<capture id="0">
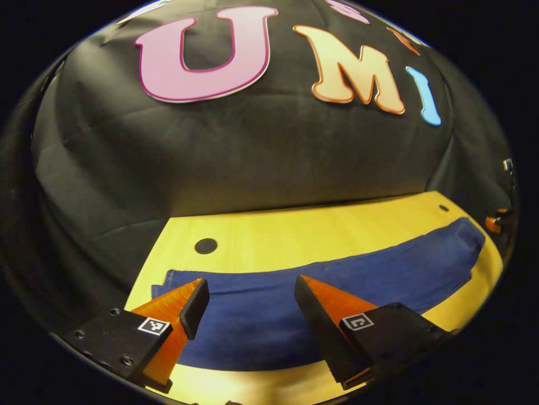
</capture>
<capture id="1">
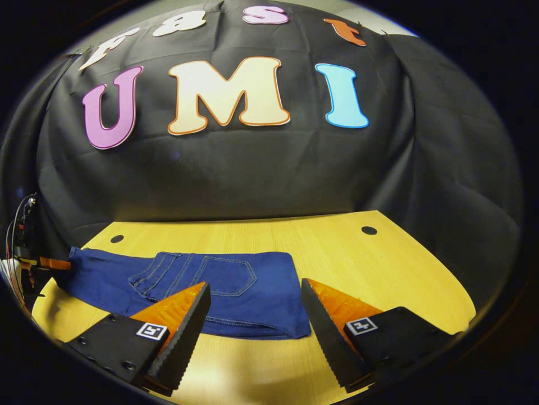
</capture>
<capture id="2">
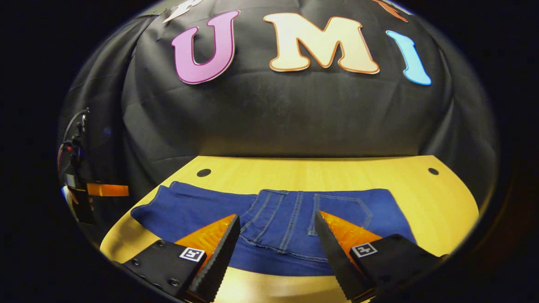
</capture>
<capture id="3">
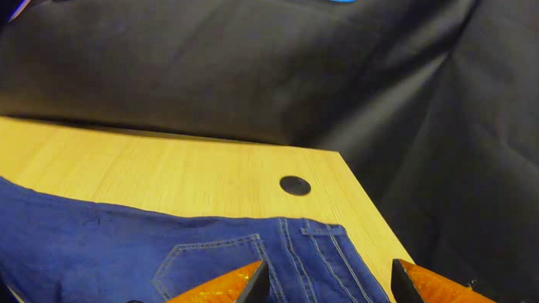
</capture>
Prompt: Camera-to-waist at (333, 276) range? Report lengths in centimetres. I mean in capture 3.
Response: 22.8 cm

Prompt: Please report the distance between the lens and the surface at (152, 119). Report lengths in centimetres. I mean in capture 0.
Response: 29.0 cm

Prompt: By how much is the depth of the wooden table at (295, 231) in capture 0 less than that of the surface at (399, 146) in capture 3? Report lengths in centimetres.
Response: 12.8 cm

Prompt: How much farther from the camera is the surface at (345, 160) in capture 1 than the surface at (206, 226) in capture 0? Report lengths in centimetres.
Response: 12.6 cm

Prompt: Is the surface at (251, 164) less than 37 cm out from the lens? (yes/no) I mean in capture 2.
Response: No

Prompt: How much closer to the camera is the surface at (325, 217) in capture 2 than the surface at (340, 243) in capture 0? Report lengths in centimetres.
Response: 26.8 cm

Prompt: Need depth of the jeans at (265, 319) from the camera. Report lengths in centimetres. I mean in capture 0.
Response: 22.2 cm

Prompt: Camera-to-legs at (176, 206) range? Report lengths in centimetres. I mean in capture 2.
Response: 31.9 cm

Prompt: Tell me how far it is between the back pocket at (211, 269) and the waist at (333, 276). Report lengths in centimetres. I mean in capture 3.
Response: 13.2 cm

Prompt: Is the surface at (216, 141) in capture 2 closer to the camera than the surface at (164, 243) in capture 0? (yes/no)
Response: No

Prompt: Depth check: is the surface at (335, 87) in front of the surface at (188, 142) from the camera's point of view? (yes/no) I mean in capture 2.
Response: Yes

